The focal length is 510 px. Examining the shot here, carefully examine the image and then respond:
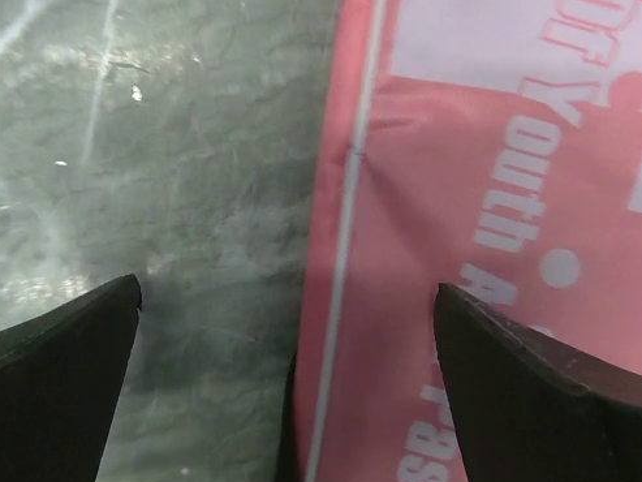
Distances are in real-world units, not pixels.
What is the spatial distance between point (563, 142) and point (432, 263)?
49mm

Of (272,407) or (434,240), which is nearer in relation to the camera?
(434,240)

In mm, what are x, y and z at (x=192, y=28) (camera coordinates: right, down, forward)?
(-37, -61, 144)

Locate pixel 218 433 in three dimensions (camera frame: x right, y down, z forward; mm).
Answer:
(-34, 64, 170)

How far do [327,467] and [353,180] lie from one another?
8.5 centimetres

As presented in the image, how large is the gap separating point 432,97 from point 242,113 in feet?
0.18

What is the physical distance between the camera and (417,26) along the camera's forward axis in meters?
0.14

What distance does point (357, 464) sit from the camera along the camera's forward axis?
0.503 feet

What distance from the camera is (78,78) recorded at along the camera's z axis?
0.462ft

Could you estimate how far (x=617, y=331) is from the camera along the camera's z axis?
0.15m

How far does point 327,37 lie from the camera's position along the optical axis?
0.15 m

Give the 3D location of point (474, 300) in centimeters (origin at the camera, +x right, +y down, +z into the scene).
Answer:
(3.9, 1.5, 13.1)

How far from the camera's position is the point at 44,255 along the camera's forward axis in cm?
14.9

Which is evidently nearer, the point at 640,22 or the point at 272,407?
the point at 640,22

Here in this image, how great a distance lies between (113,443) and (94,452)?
49mm

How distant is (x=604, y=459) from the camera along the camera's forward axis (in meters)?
0.07

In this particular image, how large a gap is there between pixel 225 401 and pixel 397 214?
8.4 cm

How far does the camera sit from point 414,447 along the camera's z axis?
0.15 metres

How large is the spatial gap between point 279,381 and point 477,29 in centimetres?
12.2

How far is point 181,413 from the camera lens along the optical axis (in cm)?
16.6

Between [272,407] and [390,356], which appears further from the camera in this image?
[272,407]
